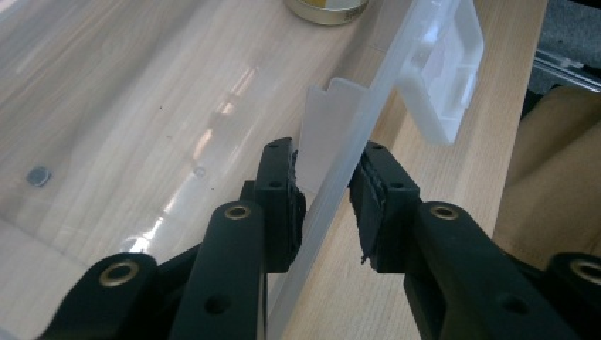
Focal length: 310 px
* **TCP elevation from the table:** 6.6 cm
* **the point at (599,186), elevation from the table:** 0.0 cm
